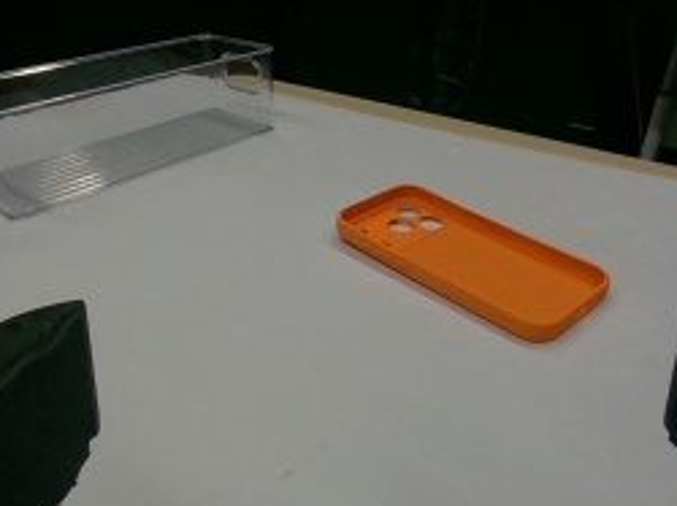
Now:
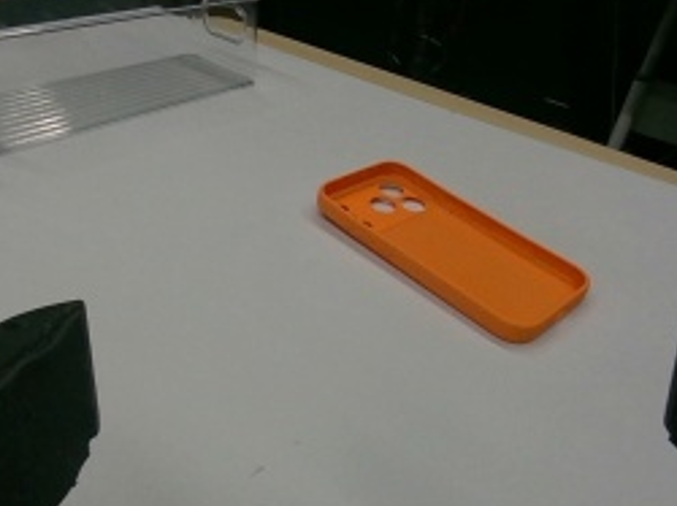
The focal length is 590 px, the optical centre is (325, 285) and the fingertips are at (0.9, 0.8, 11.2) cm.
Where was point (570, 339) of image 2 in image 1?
[592, 335]
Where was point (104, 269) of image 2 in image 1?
[134, 302]
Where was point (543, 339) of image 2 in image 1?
[566, 336]
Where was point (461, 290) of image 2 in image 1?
[479, 296]
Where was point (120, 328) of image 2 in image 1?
[146, 352]
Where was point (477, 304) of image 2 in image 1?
[496, 307]
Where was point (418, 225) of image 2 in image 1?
[436, 241]
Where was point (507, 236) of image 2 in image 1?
[524, 243]
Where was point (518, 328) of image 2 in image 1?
[539, 327]
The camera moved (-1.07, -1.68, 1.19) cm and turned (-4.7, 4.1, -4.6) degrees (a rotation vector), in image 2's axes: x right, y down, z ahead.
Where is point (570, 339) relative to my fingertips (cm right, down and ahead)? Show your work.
Same point in image 1: (592, 335)
Lens distortion: small
With the camera's turn undone = (592, 335) rotated by (4.7, -4.1, 4.6) degrees = (539, 305)
Parallax in y = 305 − 339 = -34 px
Pixels from centre = 305 − 285 = 20 px
Depth = (focal length × move down − pixels from centre × move ahead) ÷ parallax = (590 × (-1.68) − 20 × 1.19) ÷ (-34) = (-991.2 − 23.8) ÷ (-34) = -1015 ÷ (-34) = 29.9 cm
Right of the camera = (x − centre x) × depth ÷ focal length = (570 − 325) × 29.9 ÷ 590 = 12.4 cm
Down from the camera = (y − centre y) × depth ÷ focal length = (339 − 285) × 29.9 ÷ 590 = 2.7 cm
Offset = (right, down, depth) − fingertips = (12.4, 2.7, 29.9) − (0.9, 0.8, 11.2) = (11.5, 1.9, 18.7) cm
Between the fingers? no
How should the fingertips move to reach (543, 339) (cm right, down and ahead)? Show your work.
Same point in image 1: (566, 336)
Lens distortion: small
With the camera's turn undone = (566, 336) rotated by (4.7, -4.1, 4.6) degrees = (514, 304)
Parallax in y = 304 − 339 = -35 px
Pixels from centre = 304 − 285 = 19 px
Depth = (focal length × move down − pixels from centre × move ahead) ÷ parallax = (590 × (-1.68) − 19 × 1.19) ÷ (-35) = (-991.2 − 22.61) ÷ (-35) = -1013.81 ÷ (-35) = 29.0 cm
Right of the camera = (x − centre x) × depth ÷ focal length = (543 − 325) × 29.0 ÷ 590 = 10.7 cm
Down from the camera = (y − centre y) × depth ÷ focal length = (339 − 285) × 29.0 ÷ 590 = 2.7 cm
Offset = (right, down, depth) − fingertips = (10.7, 2.7, 29.0) − (0.9, 0.8, 11.2) = (9.8, 1.9, 17.8) cm
Between the fingers? no
